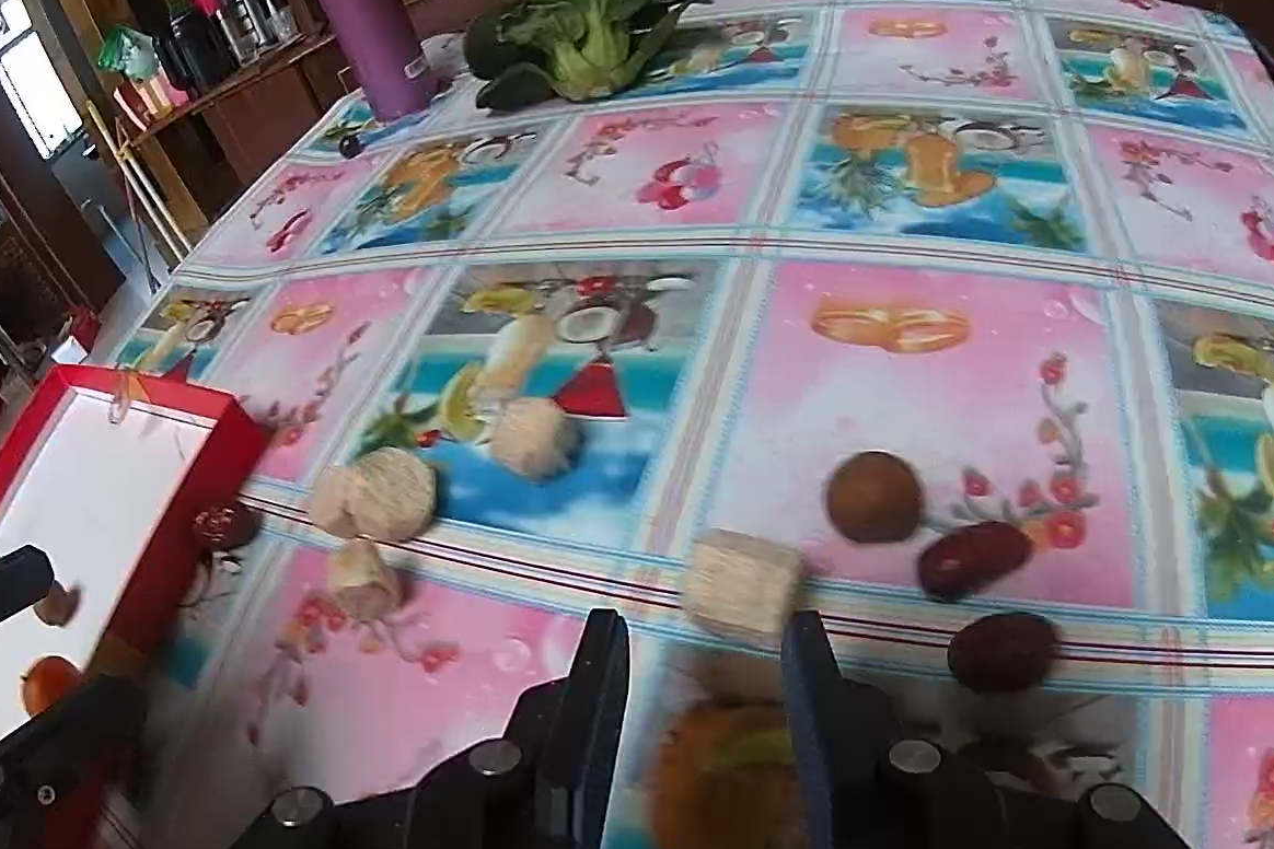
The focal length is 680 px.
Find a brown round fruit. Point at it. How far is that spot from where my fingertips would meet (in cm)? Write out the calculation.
Where the fingertips would meet: pixel (708, 640), depth ≈ 12.9 cm
Brown round fruit: pixel (873, 496), depth ≈ 16.3 cm
Forward = object depth - fingertip depth = 16.3 - 12.9 = 3.4 cm
Right of the fingertips ≈ 4.1 cm
Down from the fingertips ≈ -2.6 cm
Distance = √(forward² + right² + down²) = √(3.4² + 4.1² + (-2.6)²) = 5.9 cm
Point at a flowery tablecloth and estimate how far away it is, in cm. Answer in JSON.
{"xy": [931, 241], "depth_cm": 24.3}
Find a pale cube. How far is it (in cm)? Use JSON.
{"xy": [742, 588], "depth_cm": 15.0}
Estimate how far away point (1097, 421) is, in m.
0.182
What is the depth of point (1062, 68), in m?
0.325
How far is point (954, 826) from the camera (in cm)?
6.4
